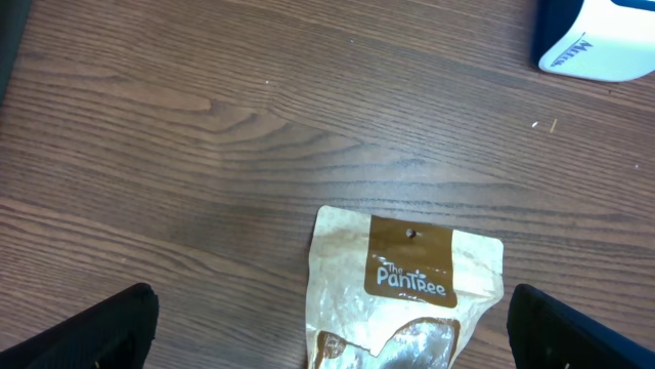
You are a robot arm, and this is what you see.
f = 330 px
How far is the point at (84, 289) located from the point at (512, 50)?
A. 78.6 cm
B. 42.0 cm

B. 42.0 cm

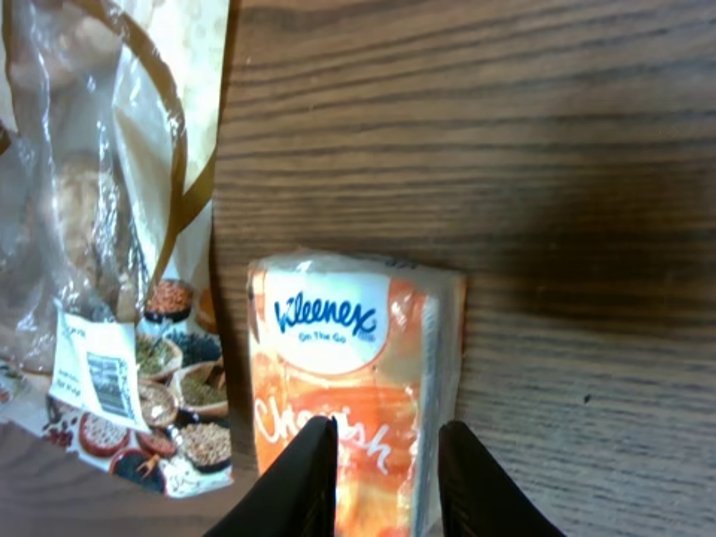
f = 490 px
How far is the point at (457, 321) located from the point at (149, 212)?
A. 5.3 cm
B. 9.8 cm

B. 9.8 cm

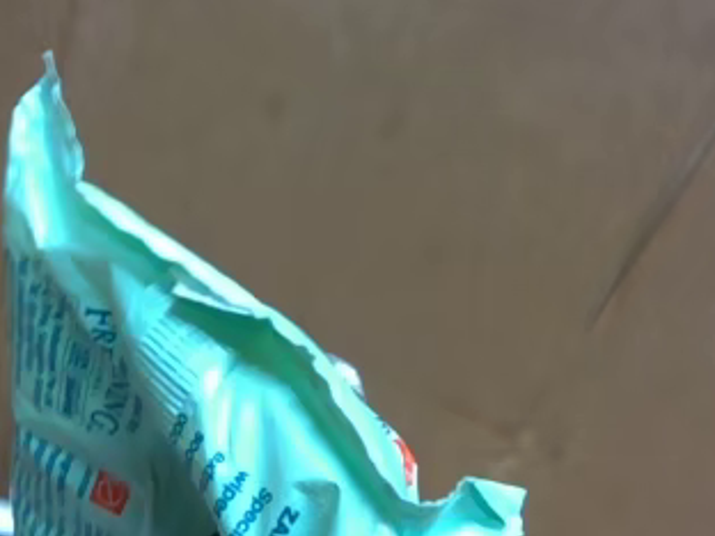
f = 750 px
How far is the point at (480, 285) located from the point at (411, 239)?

2.2 cm.

